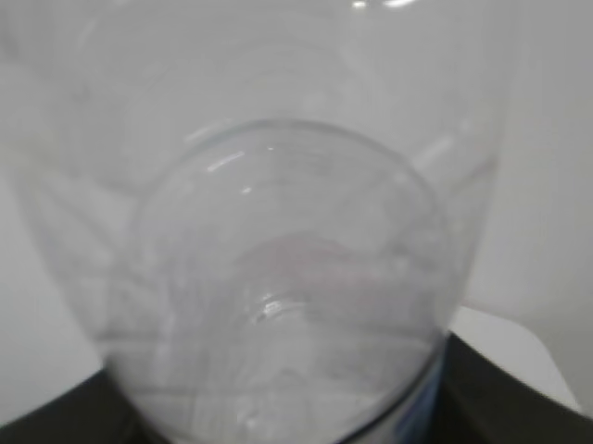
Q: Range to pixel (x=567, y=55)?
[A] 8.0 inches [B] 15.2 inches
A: B
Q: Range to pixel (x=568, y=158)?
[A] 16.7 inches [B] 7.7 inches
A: A
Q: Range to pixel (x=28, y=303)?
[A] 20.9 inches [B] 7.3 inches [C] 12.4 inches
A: C
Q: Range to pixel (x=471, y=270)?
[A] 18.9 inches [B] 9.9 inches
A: A
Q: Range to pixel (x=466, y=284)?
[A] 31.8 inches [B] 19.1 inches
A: B
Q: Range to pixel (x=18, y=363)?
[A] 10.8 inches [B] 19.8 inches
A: A
